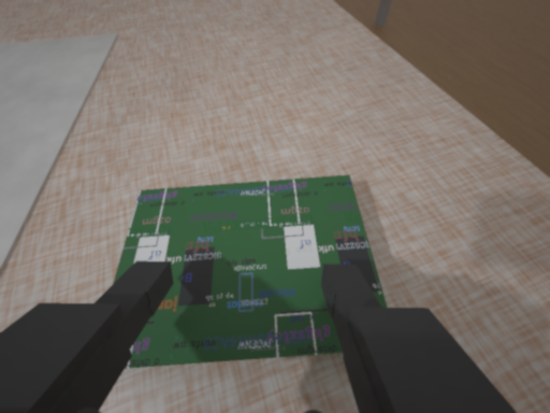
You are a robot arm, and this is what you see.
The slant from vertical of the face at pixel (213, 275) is 90 degrees.
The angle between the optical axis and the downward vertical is 31 degrees.
